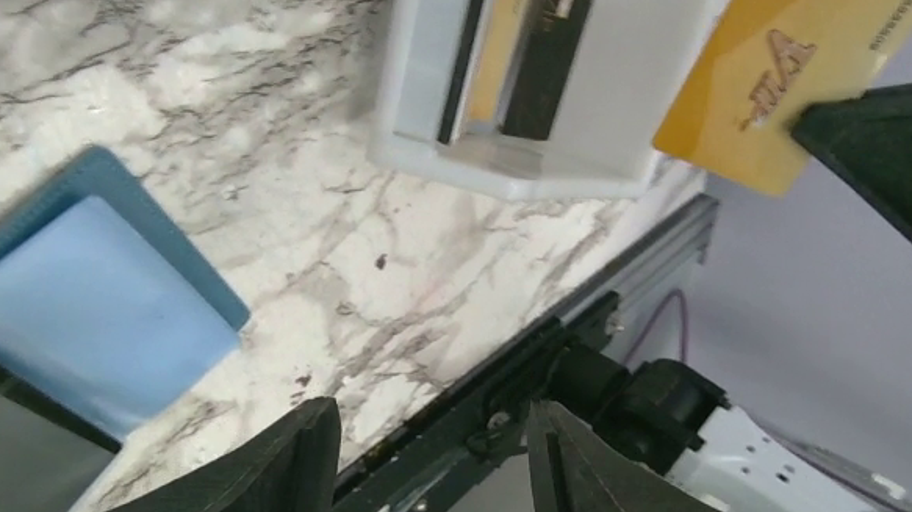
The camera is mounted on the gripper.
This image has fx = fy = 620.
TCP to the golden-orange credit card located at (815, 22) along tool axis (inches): 4.6
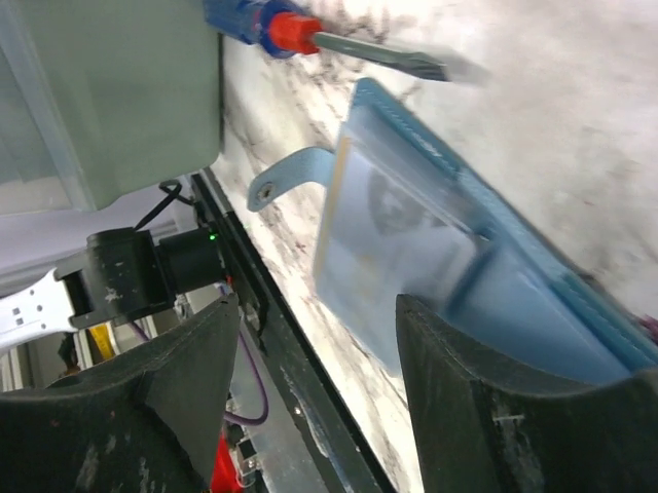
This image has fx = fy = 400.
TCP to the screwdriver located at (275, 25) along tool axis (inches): 3.9
